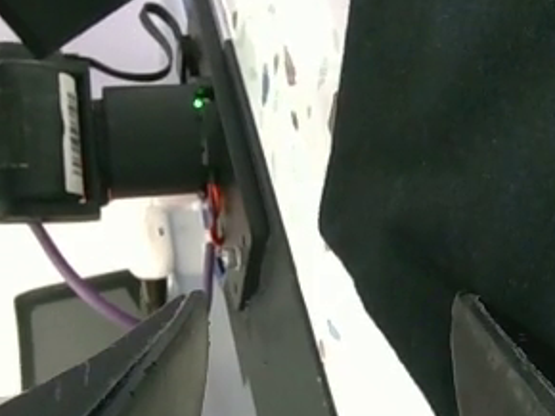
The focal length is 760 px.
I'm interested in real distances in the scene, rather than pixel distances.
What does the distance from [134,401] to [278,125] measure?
0.810 ft

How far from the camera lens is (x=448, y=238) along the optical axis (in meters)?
0.148

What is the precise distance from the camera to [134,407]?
0.313ft

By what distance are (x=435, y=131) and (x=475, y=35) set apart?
0.023 m

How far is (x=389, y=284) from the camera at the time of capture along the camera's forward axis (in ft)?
0.567

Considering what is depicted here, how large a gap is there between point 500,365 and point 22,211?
0.308 meters

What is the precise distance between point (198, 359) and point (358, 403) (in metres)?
0.141

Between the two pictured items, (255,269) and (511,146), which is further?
(255,269)

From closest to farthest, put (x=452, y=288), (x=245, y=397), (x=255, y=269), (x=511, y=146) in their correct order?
(x=511, y=146) → (x=452, y=288) → (x=255, y=269) → (x=245, y=397)

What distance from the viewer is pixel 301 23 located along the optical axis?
11.41 inches

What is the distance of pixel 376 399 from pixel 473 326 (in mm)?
126

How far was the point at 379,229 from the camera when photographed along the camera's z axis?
0.173m

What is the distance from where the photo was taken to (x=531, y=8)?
0.383 feet

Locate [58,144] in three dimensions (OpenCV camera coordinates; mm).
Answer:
(-105, -30, 373)

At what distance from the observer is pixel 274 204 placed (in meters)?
0.349

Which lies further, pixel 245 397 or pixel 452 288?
pixel 245 397

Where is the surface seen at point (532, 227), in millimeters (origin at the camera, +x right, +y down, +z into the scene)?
(43, 3, 124)

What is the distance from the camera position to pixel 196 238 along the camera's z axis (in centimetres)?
56.8

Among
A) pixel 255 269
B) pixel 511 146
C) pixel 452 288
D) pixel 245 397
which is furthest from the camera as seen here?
pixel 245 397

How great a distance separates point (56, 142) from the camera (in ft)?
1.223

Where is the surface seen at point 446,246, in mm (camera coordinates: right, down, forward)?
(34, 8, 149)

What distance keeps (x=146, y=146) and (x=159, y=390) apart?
300 millimetres
